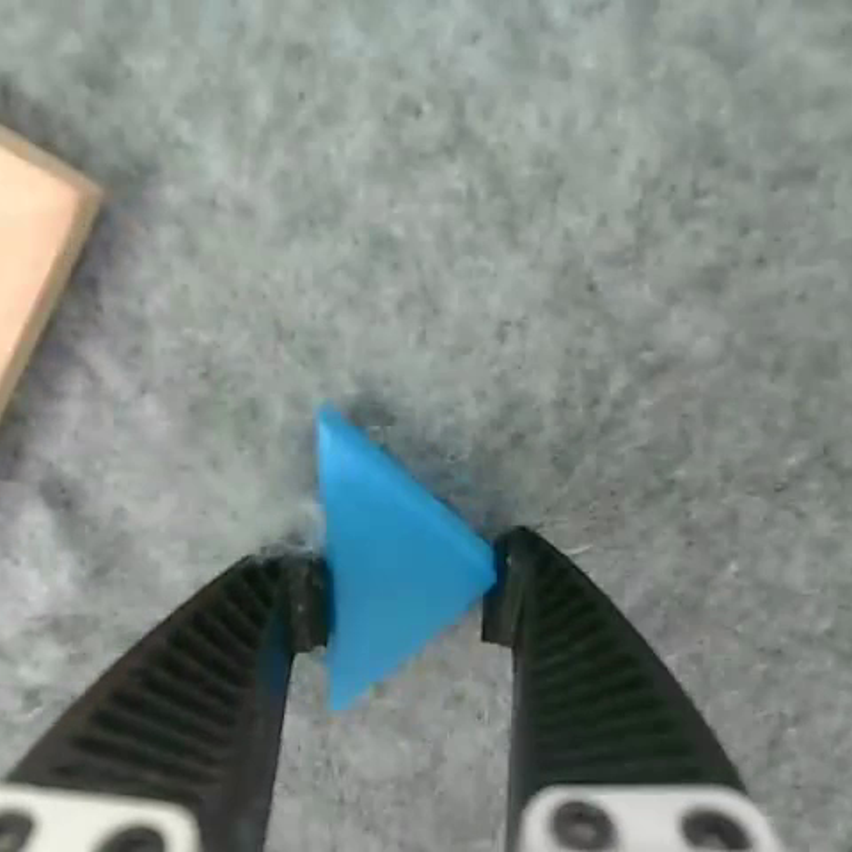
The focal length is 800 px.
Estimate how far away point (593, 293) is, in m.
0.11
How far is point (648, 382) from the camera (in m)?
0.11
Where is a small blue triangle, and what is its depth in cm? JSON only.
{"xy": [389, 542], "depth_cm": 11.0}
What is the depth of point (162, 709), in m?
0.09
